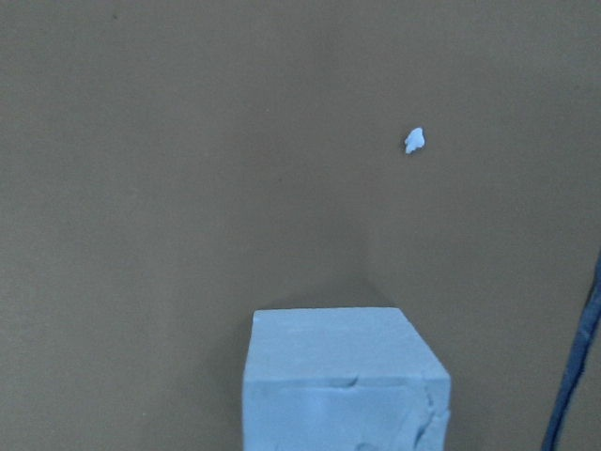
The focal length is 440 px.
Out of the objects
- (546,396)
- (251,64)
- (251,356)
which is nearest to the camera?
(251,356)

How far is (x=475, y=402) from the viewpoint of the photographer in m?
0.186

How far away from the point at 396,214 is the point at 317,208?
0.104 feet

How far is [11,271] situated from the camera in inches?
6.83

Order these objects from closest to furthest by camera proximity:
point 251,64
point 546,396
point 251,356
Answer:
point 251,356
point 251,64
point 546,396

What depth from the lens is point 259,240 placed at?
17.5 centimetres

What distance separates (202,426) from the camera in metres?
0.185

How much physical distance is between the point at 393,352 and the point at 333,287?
49mm

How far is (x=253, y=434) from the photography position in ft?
0.388

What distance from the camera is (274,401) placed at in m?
0.117

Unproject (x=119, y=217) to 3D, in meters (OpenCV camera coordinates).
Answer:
(-0.071, -0.004, 0.172)

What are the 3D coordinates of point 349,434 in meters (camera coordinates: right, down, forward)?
(0.013, 0.057, 0.119)

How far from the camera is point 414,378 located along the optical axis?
118 millimetres

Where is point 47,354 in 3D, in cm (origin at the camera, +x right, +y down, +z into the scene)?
(-10.4, 5.2, 17.9)

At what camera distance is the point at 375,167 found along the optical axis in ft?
0.565

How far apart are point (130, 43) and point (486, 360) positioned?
191mm

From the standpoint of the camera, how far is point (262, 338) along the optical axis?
5.74 inches

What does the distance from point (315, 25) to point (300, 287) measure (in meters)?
0.102

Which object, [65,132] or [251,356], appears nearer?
[251,356]

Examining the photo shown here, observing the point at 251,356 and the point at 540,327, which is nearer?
the point at 251,356

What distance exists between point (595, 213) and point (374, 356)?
118mm

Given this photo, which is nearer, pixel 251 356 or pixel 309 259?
pixel 251 356

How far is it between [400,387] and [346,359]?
0.018m
